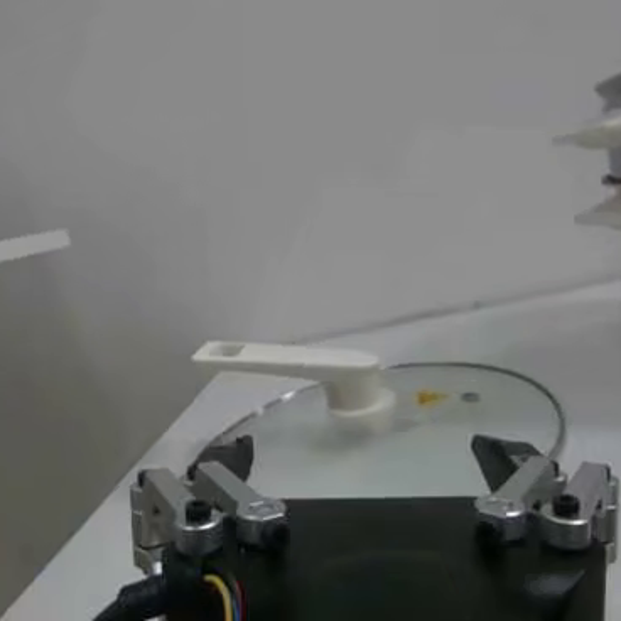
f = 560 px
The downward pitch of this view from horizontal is 12°.
